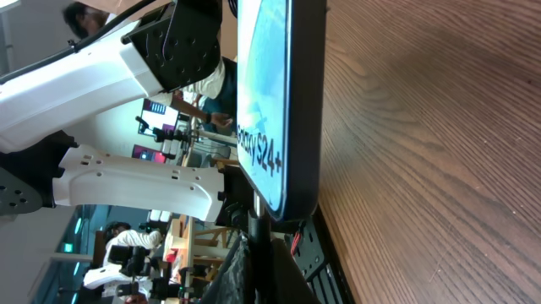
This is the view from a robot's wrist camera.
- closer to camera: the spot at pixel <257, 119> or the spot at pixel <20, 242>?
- The spot at pixel <257, 119>
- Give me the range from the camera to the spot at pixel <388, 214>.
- 12.7 in
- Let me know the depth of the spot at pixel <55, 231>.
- 145.7 in
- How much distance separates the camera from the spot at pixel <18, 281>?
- 128.9 in
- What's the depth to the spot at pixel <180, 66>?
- 9.2 in
